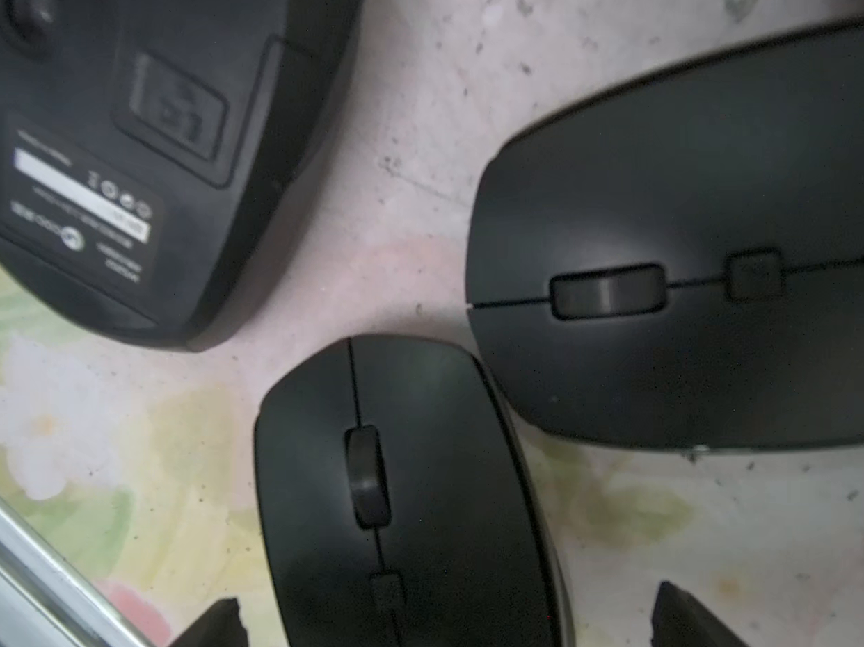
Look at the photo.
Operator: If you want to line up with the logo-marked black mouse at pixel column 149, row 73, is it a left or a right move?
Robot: It's left for the logo-marked black mouse at pixel column 149, row 73.
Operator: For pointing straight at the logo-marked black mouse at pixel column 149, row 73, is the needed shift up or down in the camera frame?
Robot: In the picture, up.
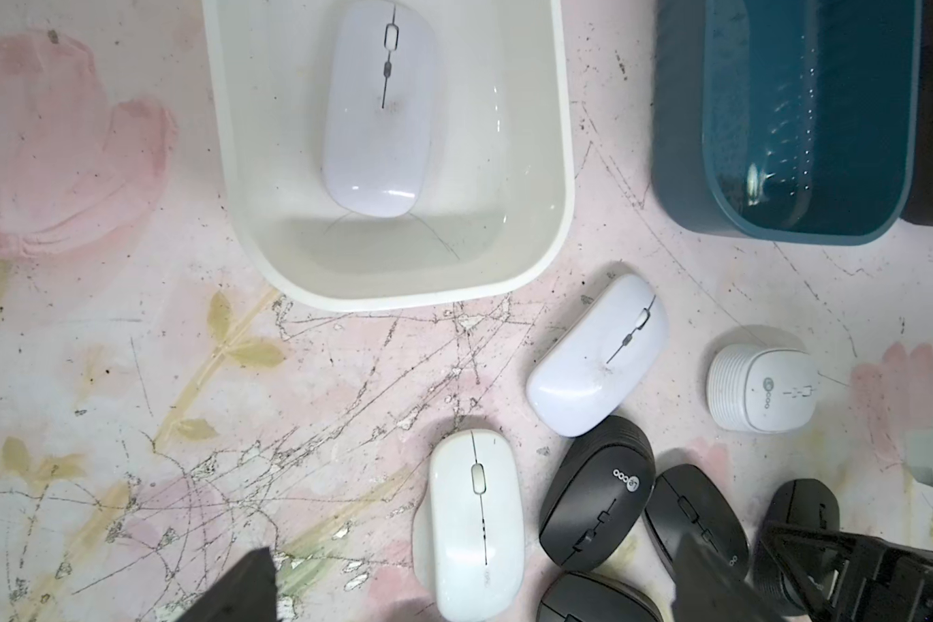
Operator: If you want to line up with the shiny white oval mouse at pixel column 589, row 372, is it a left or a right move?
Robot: It's right for the shiny white oval mouse at pixel column 589, row 372.
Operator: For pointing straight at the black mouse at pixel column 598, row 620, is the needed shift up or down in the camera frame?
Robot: In the picture, down.
